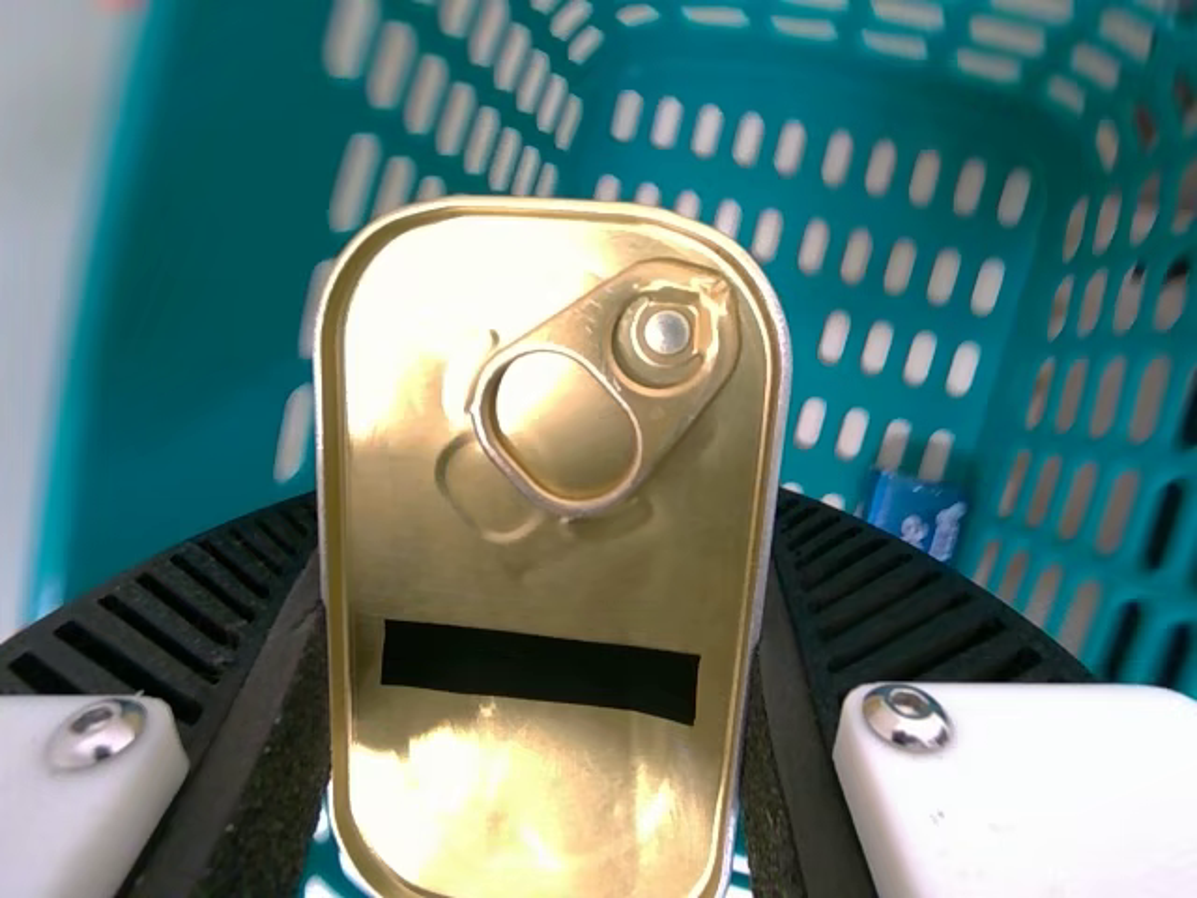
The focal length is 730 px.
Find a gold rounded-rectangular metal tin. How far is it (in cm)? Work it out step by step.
Pixel: (545, 573)
Opposite edges: (322, 548), (769, 548)
Apparent span = 769 − 322 = 447 px
Actual span ≈ 5.8 cm
Distance from the camera = focal length × actual span / apparent span = 730 × 5.8 / 447 = 9.5 cm
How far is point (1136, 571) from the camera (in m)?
0.200
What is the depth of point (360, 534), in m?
0.097
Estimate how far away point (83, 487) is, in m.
0.138
